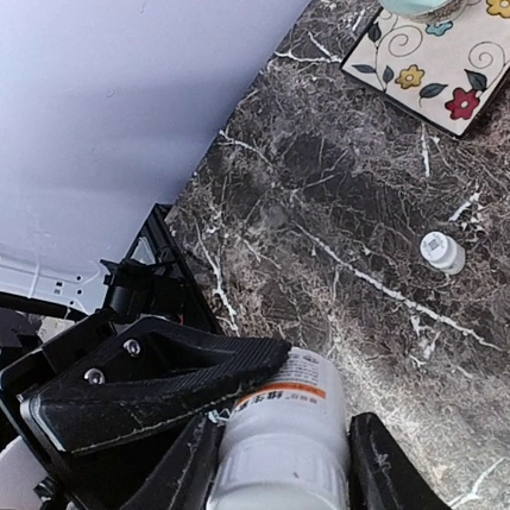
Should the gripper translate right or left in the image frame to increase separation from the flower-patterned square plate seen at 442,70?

left

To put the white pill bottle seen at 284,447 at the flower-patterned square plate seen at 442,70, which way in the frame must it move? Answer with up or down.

up

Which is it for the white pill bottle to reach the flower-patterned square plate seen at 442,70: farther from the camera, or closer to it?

farther

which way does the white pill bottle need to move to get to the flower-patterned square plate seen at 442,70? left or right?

right

